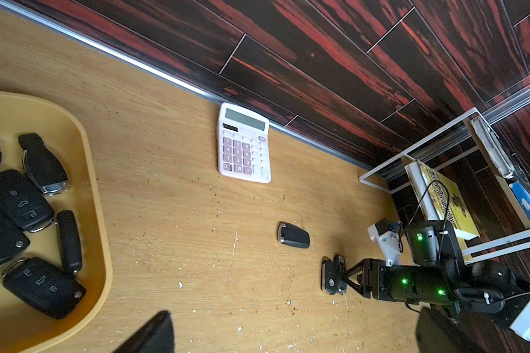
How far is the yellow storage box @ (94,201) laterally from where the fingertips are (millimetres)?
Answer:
left 222 millimetres
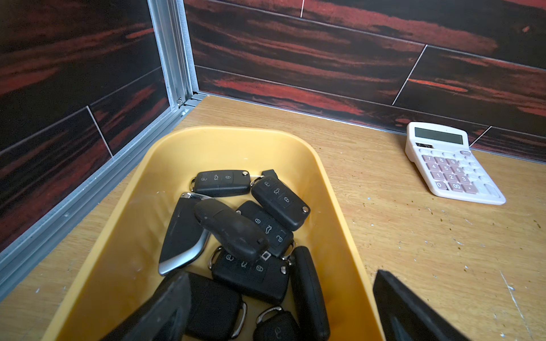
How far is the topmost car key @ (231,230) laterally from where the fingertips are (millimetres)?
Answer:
left 41 millimetres
